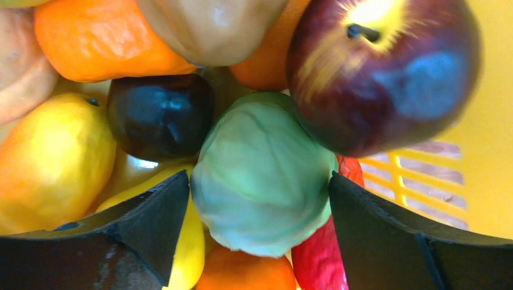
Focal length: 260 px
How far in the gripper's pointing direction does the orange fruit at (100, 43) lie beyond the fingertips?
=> approximately 2.8 cm
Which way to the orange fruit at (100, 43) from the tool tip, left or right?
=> left
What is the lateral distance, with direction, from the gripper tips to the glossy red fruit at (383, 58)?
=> right: 4.1 cm
